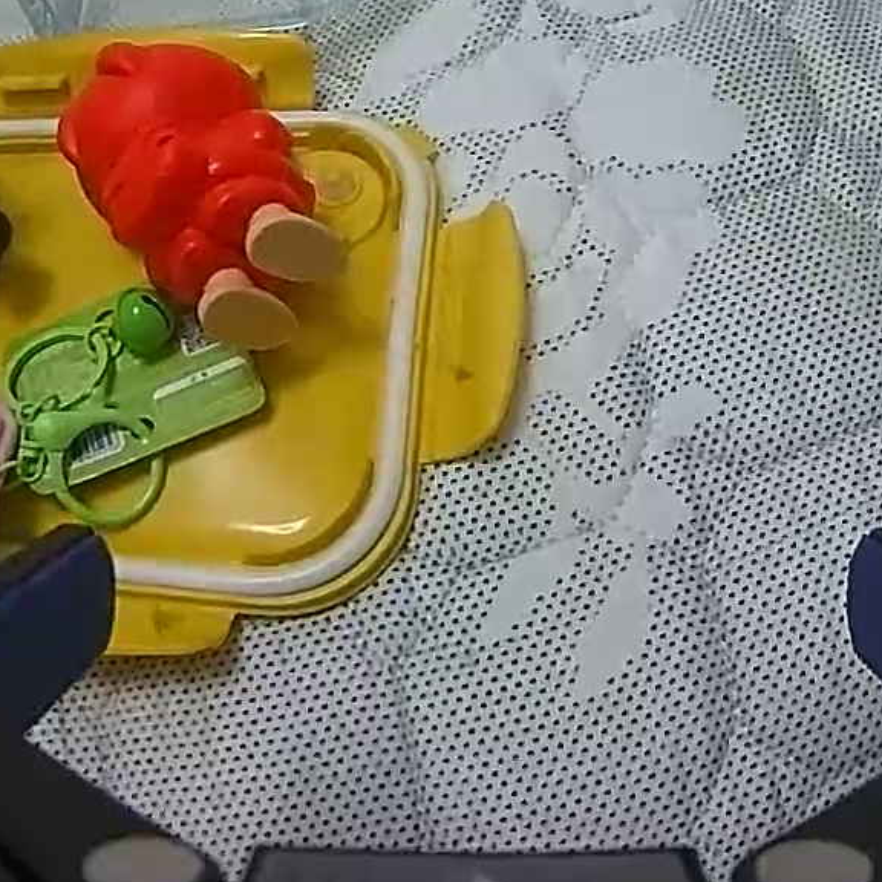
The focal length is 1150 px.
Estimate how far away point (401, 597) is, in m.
0.250
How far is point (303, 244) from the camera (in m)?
0.250
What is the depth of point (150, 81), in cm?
27.0
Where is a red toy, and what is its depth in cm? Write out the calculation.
Location: (172, 146)
Endpoints: (125, 244), (285, 132)
Apparent size = sqrt((285 - 125)^2 + (244 - 132)^2) = 195 px
Physical size ≈ 4.5 cm
Depth = focal length * physical size / apparent size = 1150 * 4.5 / 195 = 26.5 cm
